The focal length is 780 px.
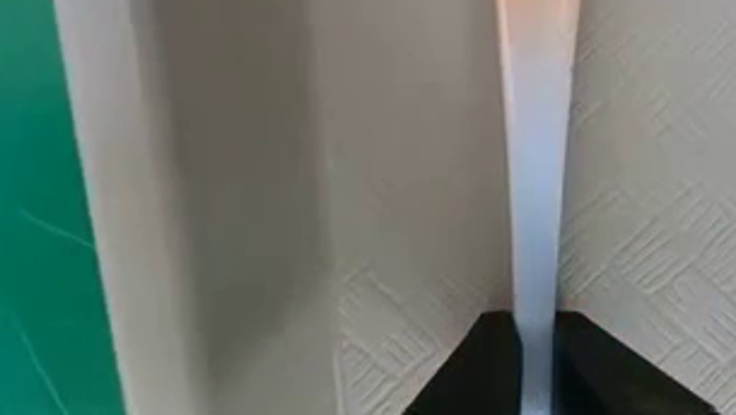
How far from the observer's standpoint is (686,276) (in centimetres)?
10.5

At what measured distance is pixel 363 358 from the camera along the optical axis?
4.52 inches

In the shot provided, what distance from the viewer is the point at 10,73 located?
0.113 metres

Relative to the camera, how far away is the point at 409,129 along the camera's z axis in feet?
0.347

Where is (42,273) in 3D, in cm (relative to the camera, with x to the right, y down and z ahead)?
(-4.6, 1.0, 12.0)

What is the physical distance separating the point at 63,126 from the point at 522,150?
0.207 feet

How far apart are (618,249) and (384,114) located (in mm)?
37

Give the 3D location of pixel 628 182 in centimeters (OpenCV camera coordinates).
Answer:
(3.5, -0.3, 10.3)

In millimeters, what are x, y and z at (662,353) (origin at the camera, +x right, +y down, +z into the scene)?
(42, 21, 108)

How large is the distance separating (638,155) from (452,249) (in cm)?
2.8

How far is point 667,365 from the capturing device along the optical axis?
0.108 metres

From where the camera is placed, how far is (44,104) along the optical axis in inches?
4.50

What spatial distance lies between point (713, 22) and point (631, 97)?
14mm

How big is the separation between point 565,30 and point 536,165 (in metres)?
0.018

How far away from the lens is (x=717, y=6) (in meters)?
0.094

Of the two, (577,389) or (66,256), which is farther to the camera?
(66,256)

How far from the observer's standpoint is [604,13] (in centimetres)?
9.6

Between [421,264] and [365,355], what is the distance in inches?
0.64

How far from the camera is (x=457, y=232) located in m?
0.109
